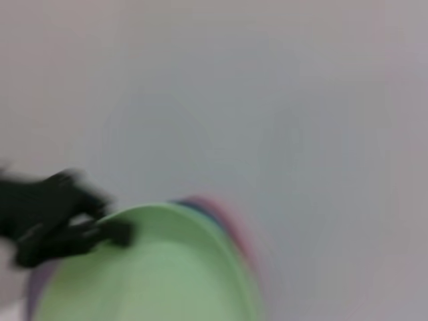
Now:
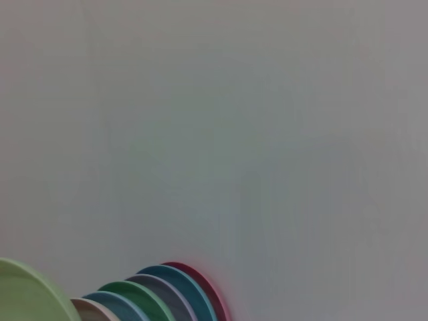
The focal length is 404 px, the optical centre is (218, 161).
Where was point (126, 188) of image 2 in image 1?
[146, 118]
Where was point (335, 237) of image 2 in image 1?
[374, 183]
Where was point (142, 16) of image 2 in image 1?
out of view
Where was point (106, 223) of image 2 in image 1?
[125, 153]
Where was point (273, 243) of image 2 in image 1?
[304, 185]
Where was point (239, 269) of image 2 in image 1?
[264, 209]
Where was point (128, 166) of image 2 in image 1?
[149, 95]
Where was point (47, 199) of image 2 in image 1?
[64, 125]
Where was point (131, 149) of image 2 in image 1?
[152, 76]
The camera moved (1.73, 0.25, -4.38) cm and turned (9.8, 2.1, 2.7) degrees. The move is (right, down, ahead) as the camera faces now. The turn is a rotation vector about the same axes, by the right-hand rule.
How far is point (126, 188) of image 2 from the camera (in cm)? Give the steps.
Same point in image 1: (146, 118)
Lens distortion: small
Without the rotation = (146, 118) rotated by (-9.8, -2.1, -2.7) degrees = (130, 191)
Shift in x = 130 - 126 = 4 px, too small to triangulate
Depth by eye: about 63.1 cm
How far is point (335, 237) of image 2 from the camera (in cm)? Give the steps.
Same point in image 1: (374, 183)
Lens distortion: small
Without the rotation = (374, 183) rotated by (-9.8, -2.1, -2.7) degrees = (363, 246)
Shift in x = 363 - 335 = 28 px
Pixels from centre = 363 - 218 = 145 px
Depth = (focal length * move right - pixels from centre * move ahead) / shift = (404 * 1.73 - 145 * (-4.38)) / 28 = (698.92 - (-635.1)) / 28 = 1334.02 / 28 = 47.6 cm
